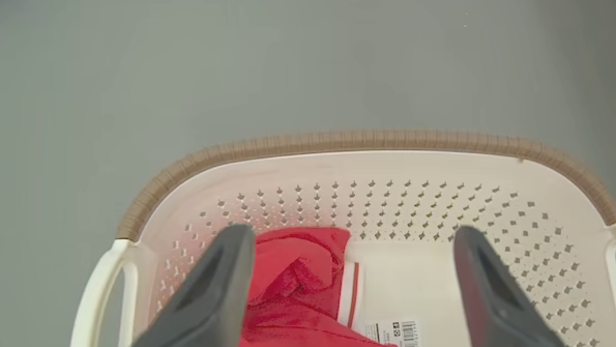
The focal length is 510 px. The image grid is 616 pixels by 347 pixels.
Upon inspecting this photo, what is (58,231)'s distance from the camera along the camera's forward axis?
0.44 metres

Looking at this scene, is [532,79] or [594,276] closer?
[594,276]

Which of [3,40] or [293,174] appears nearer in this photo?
[293,174]

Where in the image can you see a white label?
(403,340)

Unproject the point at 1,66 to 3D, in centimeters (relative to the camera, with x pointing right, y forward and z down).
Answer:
(-29.2, 51.0, -10.1)

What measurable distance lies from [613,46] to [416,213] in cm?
33.9

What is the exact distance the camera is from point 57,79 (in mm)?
506

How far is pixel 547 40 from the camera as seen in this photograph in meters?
0.54

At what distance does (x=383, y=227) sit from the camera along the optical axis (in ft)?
1.33

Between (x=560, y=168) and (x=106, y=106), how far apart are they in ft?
1.31

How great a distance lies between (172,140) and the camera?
0.48 metres

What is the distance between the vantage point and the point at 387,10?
552 millimetres

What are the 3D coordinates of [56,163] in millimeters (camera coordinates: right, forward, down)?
(-223, 468, -9)

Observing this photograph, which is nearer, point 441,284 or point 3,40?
point 441,284

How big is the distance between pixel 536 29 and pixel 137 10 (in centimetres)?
42.2

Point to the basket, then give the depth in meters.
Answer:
(368, 140), 0.316 meters

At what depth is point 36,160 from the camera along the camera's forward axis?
0.47 metres

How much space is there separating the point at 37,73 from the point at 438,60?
39.4 cm

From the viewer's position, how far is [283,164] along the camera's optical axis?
322 millimetres
